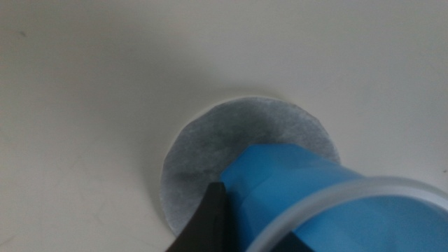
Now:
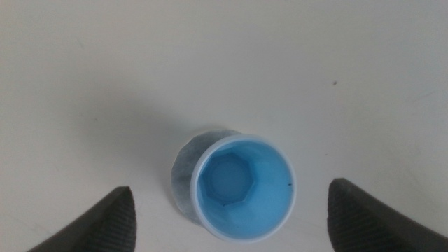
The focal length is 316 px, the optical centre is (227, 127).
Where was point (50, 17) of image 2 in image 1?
out of view
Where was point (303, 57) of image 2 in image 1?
out of view
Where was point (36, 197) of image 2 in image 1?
out of view
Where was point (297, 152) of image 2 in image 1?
[402, 146]
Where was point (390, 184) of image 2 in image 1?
out of view
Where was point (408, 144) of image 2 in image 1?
out of view
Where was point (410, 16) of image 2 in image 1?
out of view
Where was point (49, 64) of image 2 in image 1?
out of view
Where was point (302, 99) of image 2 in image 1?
[437, 48]
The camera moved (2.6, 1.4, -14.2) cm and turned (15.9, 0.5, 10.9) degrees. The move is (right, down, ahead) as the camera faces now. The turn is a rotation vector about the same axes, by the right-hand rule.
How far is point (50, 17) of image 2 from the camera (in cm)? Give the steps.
Same point in image 1: out of view, so can't triangulate
Estimated depth ≈ 28.0 cm
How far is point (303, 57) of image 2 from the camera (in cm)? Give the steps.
Same point in image 1: out of view, so can't triangulate
Estimated depth ≈ 31.5 cm
